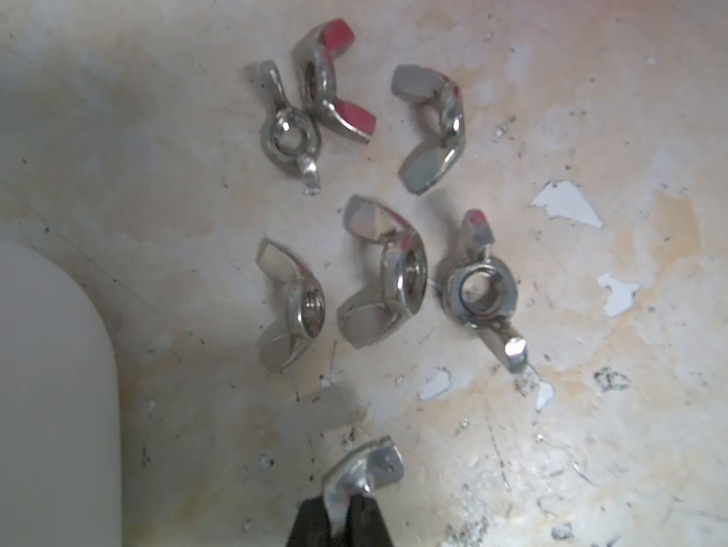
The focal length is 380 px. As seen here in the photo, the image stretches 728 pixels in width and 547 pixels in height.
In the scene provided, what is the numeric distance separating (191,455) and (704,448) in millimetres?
150

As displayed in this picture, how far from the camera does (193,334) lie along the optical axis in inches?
4.44

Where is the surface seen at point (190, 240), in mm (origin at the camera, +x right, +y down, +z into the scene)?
(-53, -9, 115)

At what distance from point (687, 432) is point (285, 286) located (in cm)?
12.4

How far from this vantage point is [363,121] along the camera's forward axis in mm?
113

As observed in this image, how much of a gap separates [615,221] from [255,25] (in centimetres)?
12.0

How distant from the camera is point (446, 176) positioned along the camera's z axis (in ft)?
0.383

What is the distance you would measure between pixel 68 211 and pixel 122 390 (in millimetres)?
54

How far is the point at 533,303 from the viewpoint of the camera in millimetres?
115

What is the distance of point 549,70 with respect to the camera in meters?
0.119

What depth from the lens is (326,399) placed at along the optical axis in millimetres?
112

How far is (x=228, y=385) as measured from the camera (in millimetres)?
112

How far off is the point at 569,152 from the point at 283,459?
12.0 cm

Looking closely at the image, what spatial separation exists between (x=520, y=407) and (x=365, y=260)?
0.061 m

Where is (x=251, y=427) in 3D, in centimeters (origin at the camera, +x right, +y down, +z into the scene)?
(-3.4, 4.3, 11.1)

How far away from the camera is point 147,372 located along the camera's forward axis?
112mm

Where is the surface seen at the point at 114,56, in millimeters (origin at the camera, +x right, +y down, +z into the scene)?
(-77, -62, 119)

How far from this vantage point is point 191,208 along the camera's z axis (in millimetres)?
115
